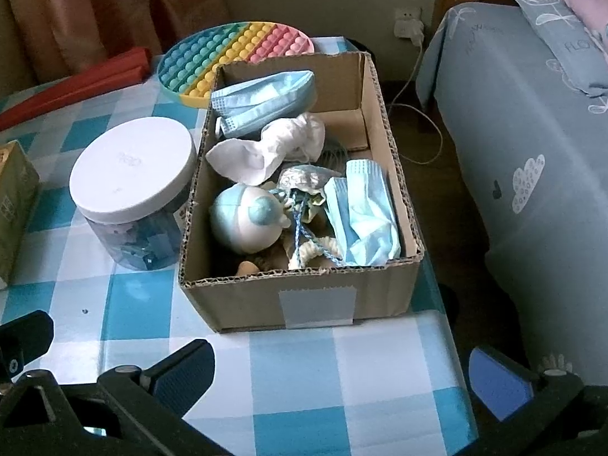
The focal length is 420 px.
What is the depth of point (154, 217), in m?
0.251
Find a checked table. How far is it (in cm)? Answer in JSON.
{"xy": [301, 387], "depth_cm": 24.2}
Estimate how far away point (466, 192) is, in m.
1.060
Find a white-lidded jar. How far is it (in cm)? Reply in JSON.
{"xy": [131, 195], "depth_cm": 23.9}
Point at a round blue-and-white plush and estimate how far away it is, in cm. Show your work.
Position in the image: (246, 220)
Edges: (217, 196), (276, 241)
Apparent size = √((276 - 217)² + (241 - 196)²) = 74 px
Actual size ≈ 4.9 cm
Distance from the camera = focal length × actual size / apparent size = 420 × 4.9 / 74 = 27.8 cm
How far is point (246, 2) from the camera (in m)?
0.999
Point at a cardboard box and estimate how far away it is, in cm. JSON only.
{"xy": [301, 306], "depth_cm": 23.8}
